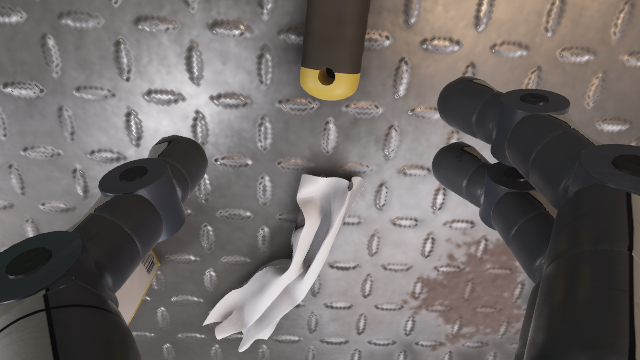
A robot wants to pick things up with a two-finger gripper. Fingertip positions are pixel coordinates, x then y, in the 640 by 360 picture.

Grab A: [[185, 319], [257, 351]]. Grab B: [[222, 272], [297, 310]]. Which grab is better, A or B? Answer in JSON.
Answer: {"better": "B", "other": "slips"}

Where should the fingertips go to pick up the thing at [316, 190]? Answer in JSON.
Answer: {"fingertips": [[253, 248], [321, 281]]}

